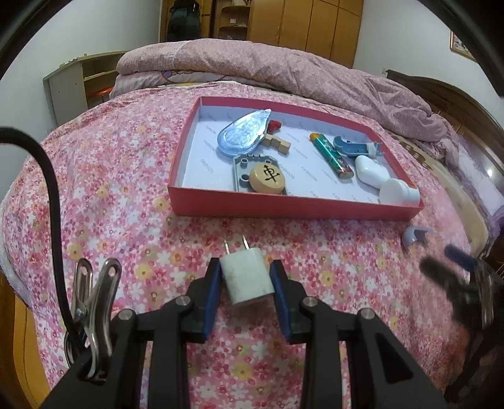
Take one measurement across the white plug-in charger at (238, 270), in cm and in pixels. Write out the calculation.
Actual span ≈ 2.4 cm
Opposite edges: (223, 275), (264, 263)
Span in the image = √((264 - 223)² + (275 - 263)²) = 43 px
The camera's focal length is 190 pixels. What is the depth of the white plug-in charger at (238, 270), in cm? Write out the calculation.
Distance from the camera = focal length × actual span / span in the image = 190 × 2.4 / 43 = 10.6 cm
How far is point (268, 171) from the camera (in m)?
0.161
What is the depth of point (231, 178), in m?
0.175
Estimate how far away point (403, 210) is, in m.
0.155
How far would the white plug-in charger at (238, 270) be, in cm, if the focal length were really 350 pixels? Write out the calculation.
Distance from the camera = focal length × actual span / span in the image = 350 × 2.4 / 43 = 19.5 cm
